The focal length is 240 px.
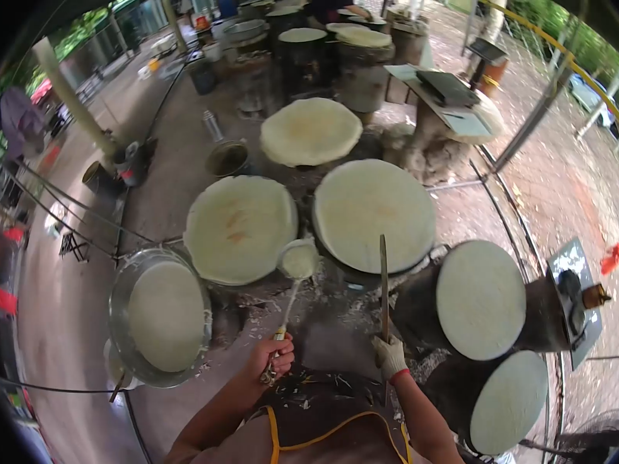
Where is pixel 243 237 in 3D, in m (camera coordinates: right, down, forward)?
(-0.196, 0.016, 0.693)

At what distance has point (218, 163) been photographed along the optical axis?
1.413 meters

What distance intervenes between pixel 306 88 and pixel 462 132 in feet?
4.940

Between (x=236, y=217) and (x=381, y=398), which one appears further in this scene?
(x=236, y=217)

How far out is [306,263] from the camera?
0.548m

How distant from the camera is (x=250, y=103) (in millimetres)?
1950

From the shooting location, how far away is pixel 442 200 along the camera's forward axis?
1666 mm

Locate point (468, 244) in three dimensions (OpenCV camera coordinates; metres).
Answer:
(0.530, 0.041, 0.667)

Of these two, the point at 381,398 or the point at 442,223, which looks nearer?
the point at 381,398

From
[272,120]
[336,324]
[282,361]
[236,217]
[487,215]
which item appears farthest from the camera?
[487,215]

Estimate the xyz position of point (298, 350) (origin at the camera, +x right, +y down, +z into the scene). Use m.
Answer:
(-0.076, 0.707, 1.297)

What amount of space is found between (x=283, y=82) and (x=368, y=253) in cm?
195.3

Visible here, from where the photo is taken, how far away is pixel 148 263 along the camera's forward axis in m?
0.819

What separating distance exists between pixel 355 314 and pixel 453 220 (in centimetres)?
106.3

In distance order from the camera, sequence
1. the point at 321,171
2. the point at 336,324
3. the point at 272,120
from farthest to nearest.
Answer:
the point at 336,324 > the point at 321,171 > the point at 272,120

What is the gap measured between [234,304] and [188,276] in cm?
45.6

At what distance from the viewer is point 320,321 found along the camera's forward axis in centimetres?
135.8

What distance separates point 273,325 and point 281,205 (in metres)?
0.905

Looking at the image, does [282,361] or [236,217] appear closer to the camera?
[282,361]

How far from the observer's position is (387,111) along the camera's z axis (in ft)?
7.154

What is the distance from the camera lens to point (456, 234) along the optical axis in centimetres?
155.5

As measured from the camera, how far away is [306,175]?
106.0 cm

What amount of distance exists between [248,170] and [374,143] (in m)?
1.261
